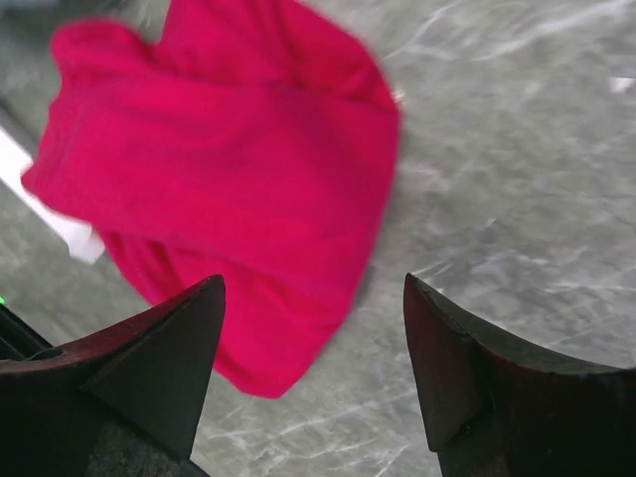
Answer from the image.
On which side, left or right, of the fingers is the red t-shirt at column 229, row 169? left
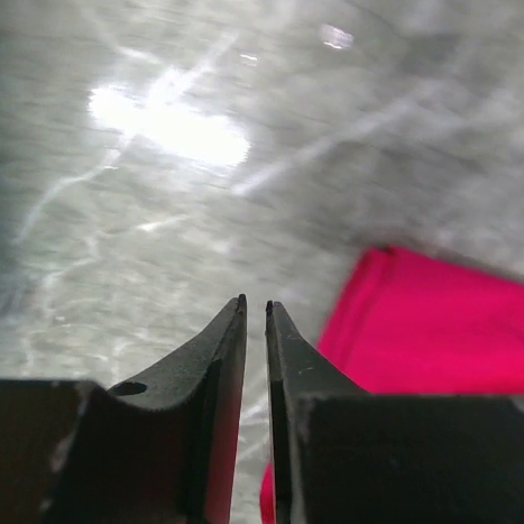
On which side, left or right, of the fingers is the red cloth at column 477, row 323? right
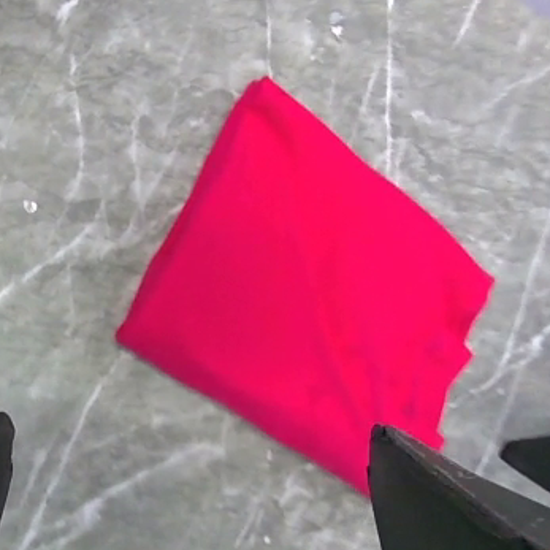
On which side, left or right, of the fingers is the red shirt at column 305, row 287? right
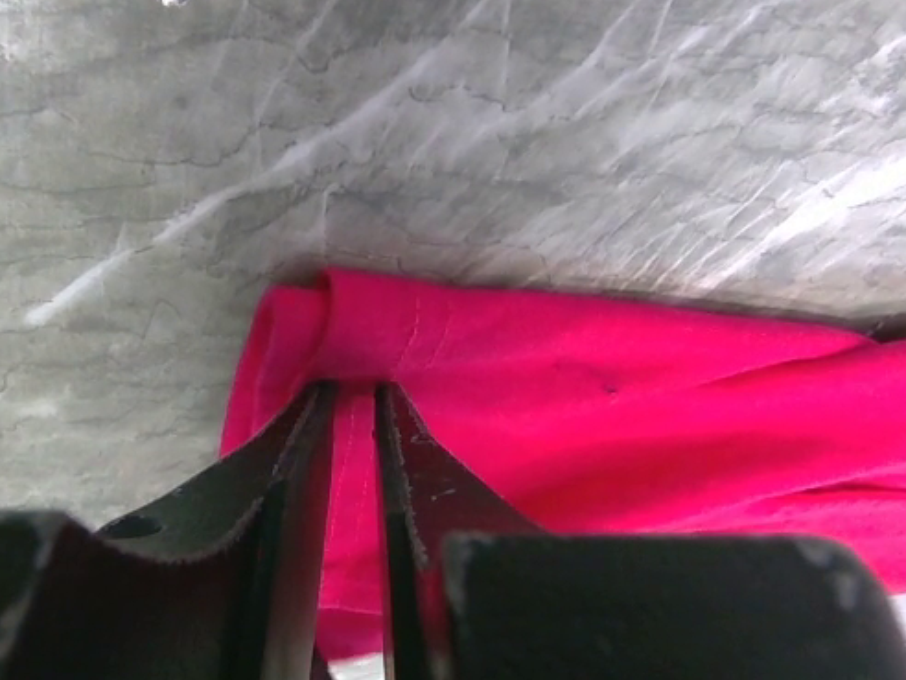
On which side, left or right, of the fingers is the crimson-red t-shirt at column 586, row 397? right
